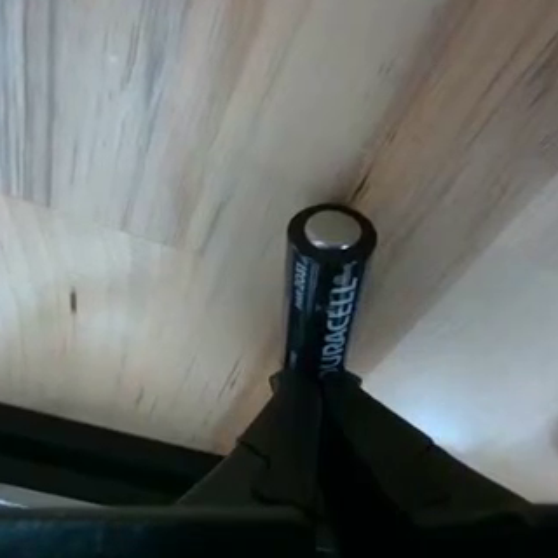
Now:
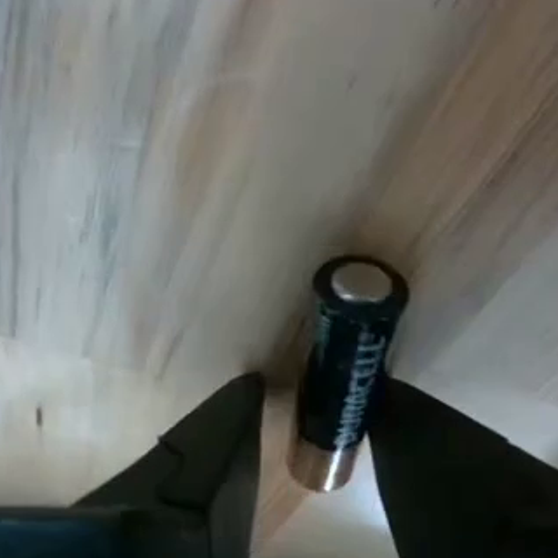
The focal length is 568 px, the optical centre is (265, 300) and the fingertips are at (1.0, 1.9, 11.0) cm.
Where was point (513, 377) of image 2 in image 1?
out of view
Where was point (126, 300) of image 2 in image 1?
[169, 159]
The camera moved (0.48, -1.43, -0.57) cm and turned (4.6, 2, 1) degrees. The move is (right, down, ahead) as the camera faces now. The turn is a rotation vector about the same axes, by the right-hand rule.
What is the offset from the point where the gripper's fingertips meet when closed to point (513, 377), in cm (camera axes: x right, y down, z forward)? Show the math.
In image 1: out of view, so can't triangulate
Depth by eye ≈ 10.4 cm
Right of the camera = (x - centre x) × depth / focal length = (513 - 265) × 10.4 / 568 = 4.5 cm
Down from the camera = (y - centre y) × depth / focal length = (377 - 300) × 10.4 / 568 = 1.4 cm
From the fingertips = (right, down, depth) - fingertips = (4.5, 1.4, 10.4) - (1.0, 1.9, 11.0) = (3.5, -0.5, -0.6) cm
Between the fingers? maybe
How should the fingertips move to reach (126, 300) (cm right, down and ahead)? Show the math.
In image 1: (169, 159)
Lens distortion: small
Corrected for the turn = (169, 159) rotated by (-4.6, -2, -1) degrees = (148, 208)
Parallax in y = 208 - 300 = -92 px
Pixels from centre = 208 - 300 = -92 px
Depth = (focal length × move down - pixels from centre × move ahead) / parallax = (568 × (-1.43) - (-92) × (-0.57)) / (-92) = (-812.24 - 52.44) / (-92) = -864.68 / (-92) = 9.4 cm
Right of the camera = (x - centre x) × depth / focal length = (126 - 265) × 9.4 / 568 = -2.3 cm
Down from the camera = (y - centre y) × depth / focal length = (300 - 300) × 9.4 / 568 = 0.0 cm
From the fingertips = (right, down, depth) - fingertips = (-2.3, 0.0, 9.4) - (1.0, 1.9, 11.0) = (-3.3, -1.9, -1.6) cm
Between the fingers? no
